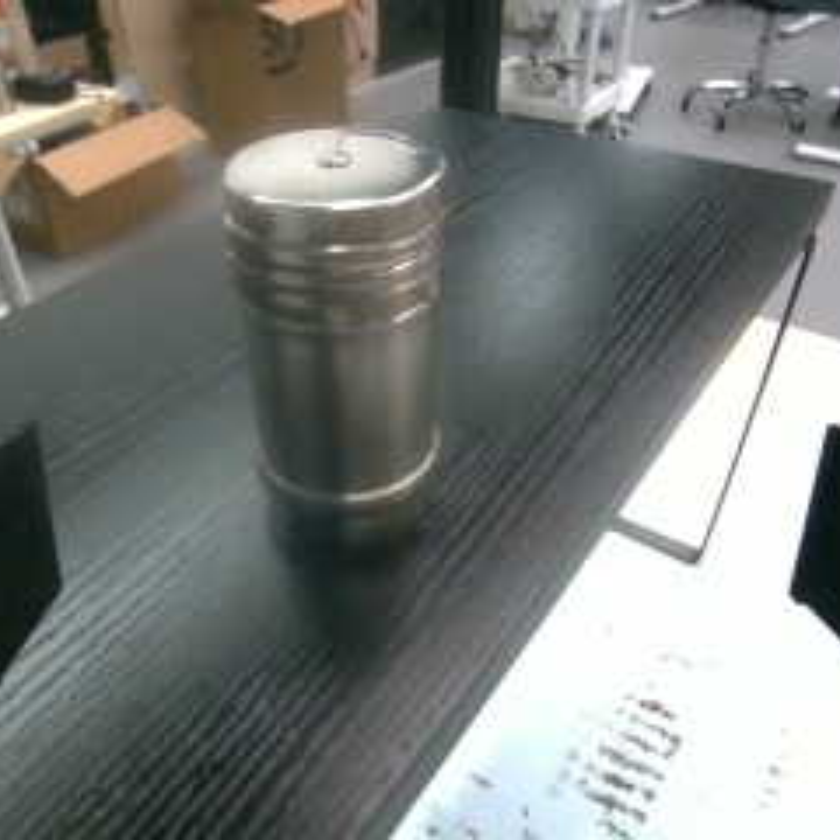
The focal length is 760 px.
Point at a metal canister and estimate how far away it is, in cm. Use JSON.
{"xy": [334, 190], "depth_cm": 12.6}
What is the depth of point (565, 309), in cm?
24.5
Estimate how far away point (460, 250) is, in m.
0.281
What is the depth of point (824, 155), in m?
2.492
